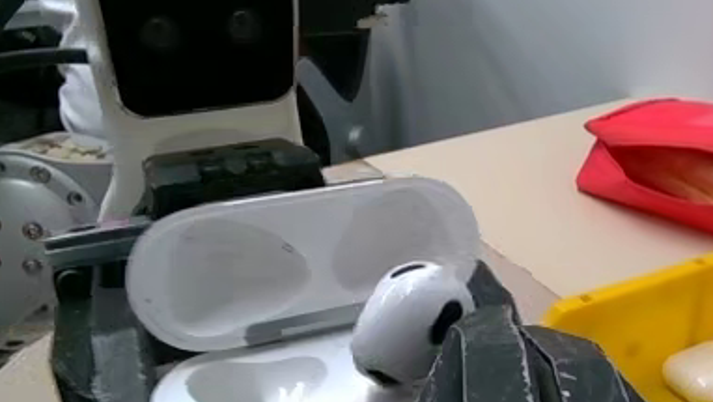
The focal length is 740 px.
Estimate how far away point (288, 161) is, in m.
0.17
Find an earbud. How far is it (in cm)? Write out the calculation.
Pixel: (420, 300)
Edges: (369, 375), (445, 268)
Size in pixels = sqrt((445 - 369)^2 + (375 - 268)^2) = 131 px
Actual size: about 1.9 cm
Depth = focal length * actual size / size in pixels = 740 * 1.9 / 131 = 10.7 cm
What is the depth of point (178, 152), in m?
0.17
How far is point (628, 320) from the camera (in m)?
0.43
